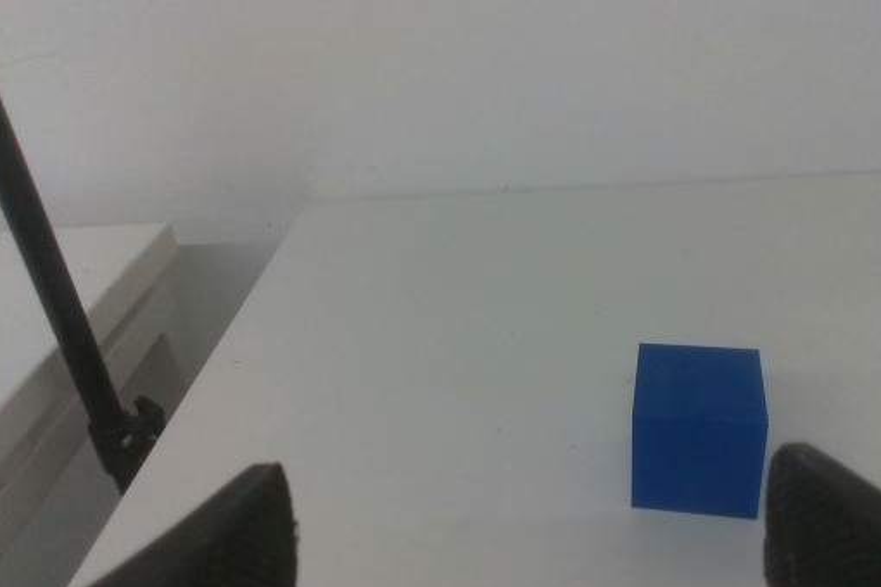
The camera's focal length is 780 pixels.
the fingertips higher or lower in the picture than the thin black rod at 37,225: lower
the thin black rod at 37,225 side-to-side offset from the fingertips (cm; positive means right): -25.0
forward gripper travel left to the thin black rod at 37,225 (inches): 11.7
